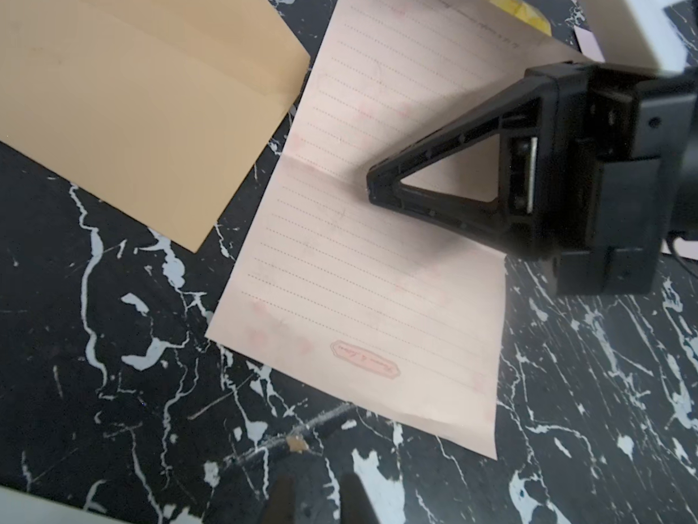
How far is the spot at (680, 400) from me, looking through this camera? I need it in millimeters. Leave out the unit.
233
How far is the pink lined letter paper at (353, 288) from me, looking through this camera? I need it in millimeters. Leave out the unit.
182
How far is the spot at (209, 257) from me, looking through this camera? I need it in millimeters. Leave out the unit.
163
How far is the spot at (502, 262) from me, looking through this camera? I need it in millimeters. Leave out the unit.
224
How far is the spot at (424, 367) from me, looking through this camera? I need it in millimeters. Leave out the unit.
180
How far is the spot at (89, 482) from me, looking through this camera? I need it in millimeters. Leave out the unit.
118
